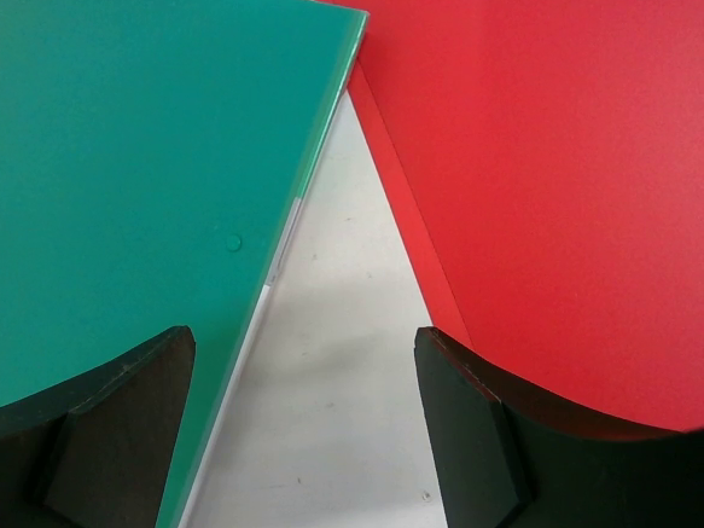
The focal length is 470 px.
1. Should someone who says the green plastic folder at (137, 137) appears left of the gripper in the wrist camera view be corrected?
A) no B) yes
A
2. If the red plastic folder at (533, 119) stays put and the green plastic folder at (137, 137) is nudged sideways toward it, is the green plastic folder at (137, 137) nudged right or left?
A) right B) left
A
